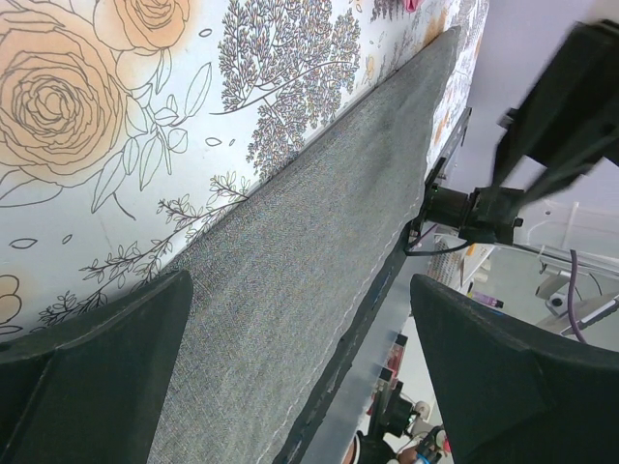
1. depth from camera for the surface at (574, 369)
approx. 6.0 centimetres
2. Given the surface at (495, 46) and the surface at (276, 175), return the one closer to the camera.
the surface at (276, 175)
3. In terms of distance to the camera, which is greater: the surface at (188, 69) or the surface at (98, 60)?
the surface at (188, 69)
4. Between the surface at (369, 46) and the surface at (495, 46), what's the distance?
approx. 58.5 centimetres
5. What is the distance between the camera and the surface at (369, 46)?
approx. 24.5 centimetres
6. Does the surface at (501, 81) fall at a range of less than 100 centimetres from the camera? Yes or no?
yes
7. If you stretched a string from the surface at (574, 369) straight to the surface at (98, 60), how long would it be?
approx. 12.3 centimetres
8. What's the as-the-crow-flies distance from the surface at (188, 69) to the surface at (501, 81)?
approx. 77.7 centimetres
